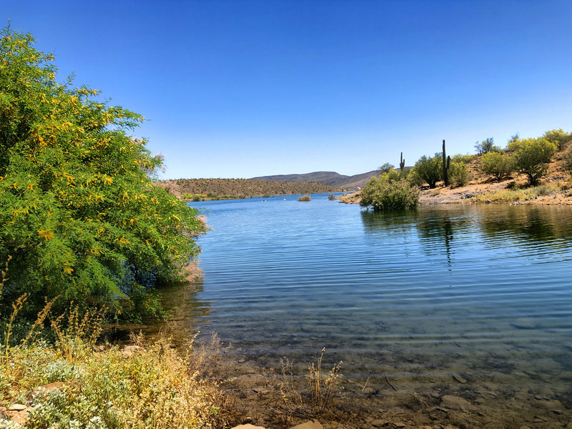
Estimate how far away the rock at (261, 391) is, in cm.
557.4
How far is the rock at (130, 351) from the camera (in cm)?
668.0
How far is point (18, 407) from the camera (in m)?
3.742
